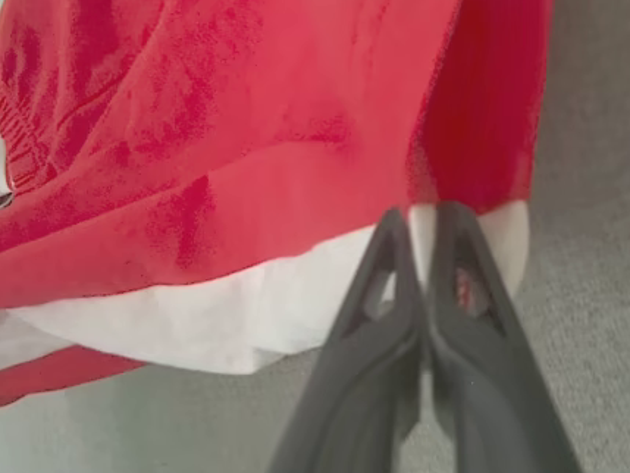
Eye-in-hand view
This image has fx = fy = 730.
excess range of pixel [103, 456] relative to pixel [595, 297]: 29.0 centimetres
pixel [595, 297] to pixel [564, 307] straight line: 0.9 centimetres
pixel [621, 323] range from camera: 15.1 centimetres
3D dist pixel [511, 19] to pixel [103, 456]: 38.0 centimetres
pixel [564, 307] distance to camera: 16.5 centimetres
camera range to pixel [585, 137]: 16.1 centimetres
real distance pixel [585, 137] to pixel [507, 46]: 3.1 centimetres
